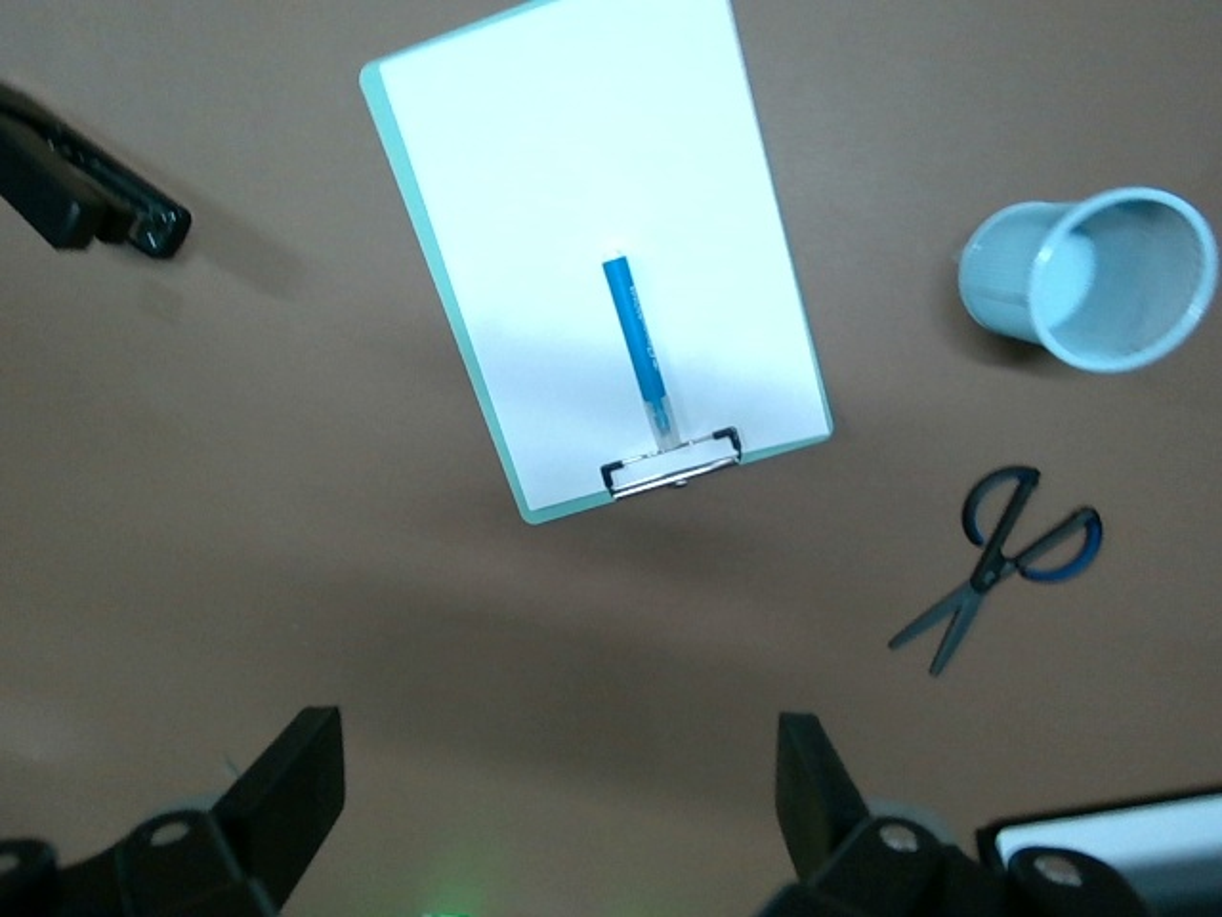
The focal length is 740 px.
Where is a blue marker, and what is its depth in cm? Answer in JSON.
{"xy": [617, 268], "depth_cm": 46.2}
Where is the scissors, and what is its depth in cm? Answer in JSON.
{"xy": [995, 564], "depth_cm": 50.8}
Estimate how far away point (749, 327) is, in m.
0.474
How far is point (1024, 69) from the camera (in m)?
0.429
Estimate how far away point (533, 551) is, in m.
0.527
